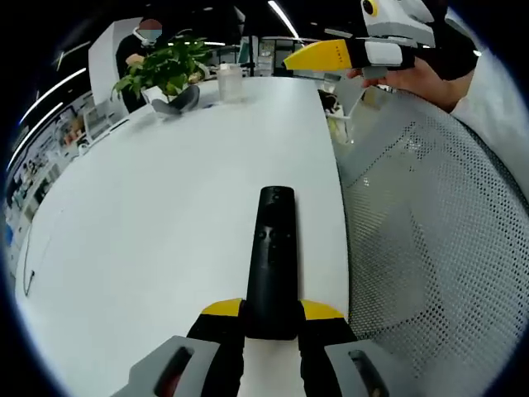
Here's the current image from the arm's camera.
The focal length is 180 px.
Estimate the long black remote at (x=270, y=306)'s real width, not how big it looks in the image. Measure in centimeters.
Around 3.6 cm across.
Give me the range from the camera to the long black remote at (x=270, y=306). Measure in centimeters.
The long black remote at (x=270, y=306) sits about 10.2 cm away.
